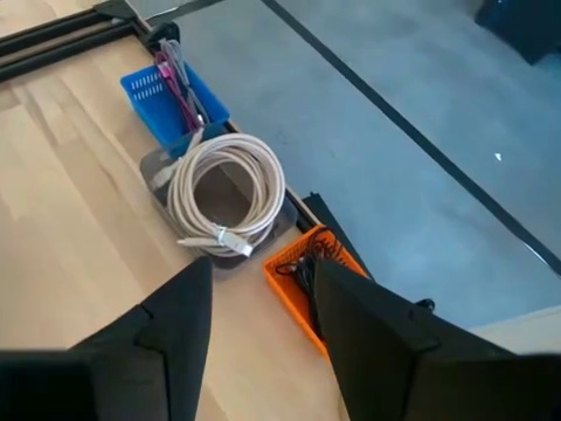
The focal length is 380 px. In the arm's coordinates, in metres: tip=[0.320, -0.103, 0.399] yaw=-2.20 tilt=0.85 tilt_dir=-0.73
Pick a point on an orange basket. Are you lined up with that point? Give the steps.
Orange basket: at (282, 282)
Going straight down, the gripper lands at: (203, 375)
Error right in the picture ≈ 0.104 m
Error up in the picture ≈ 0.121 m
Picture right, in the arm's axes = (cos(yaw), sin(yaw)) = (cos(-2.20), sin(-2.20)) = (-0.589, -0.808)
Picture up, in the arm's axes = (-sin(yaw), cos(yaw)) = (0.808, -0.589)
Move = error right × picture right + error up × picture up = 0.104 × (-0.589, -0.808) + 0.121 × (0.808, -0.589) = (0.037, -0.155) m
Target = tip + move = (0.320, -0.103) + (0.037, -0.155) = (0.357, -0.258) m
Length of the move = √(0.037² + (-0.155)²) = 0.159 m
Lined up (within 0.02 m)? 0.159 ≥ 0.02, so no
